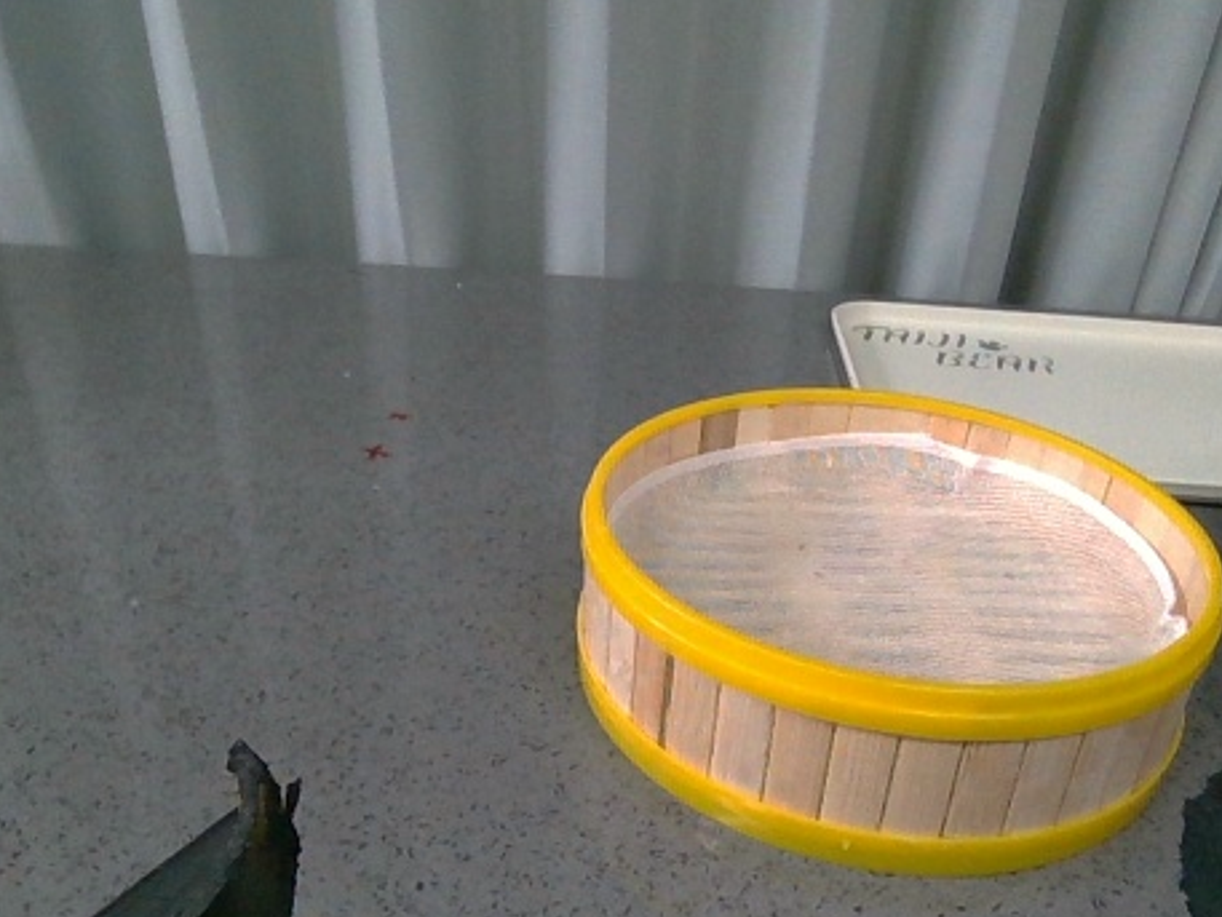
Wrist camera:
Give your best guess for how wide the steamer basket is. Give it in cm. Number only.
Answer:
18.4
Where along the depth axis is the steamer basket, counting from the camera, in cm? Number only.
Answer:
29.9
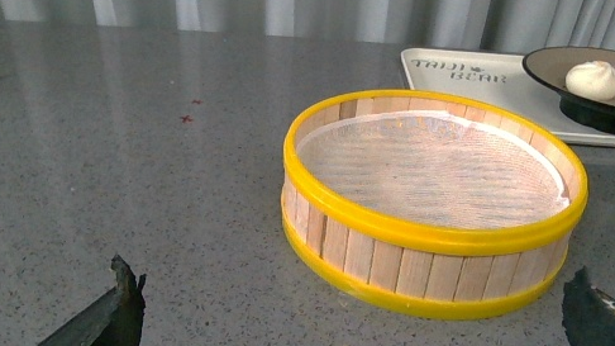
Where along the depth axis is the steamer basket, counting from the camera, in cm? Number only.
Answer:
30.0
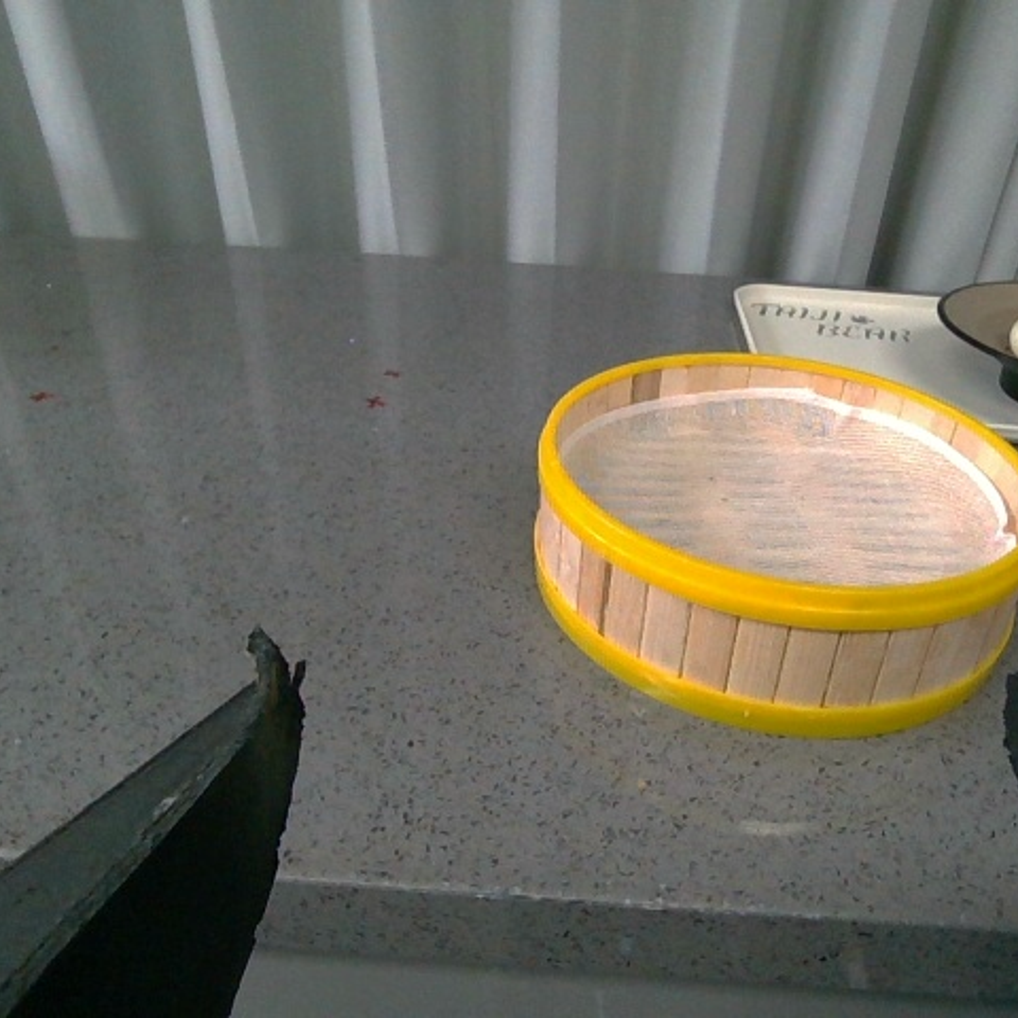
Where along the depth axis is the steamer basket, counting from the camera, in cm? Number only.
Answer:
29.9
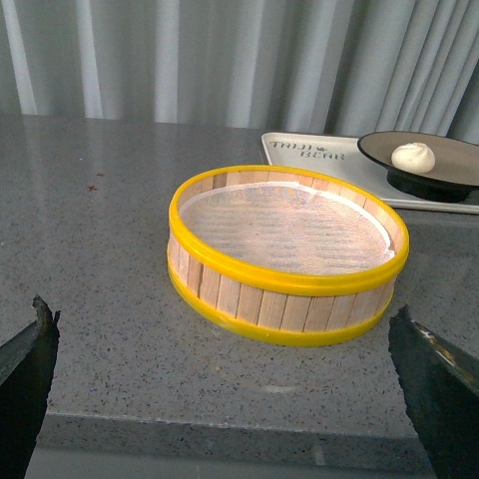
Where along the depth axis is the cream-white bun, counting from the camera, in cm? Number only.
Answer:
54.4
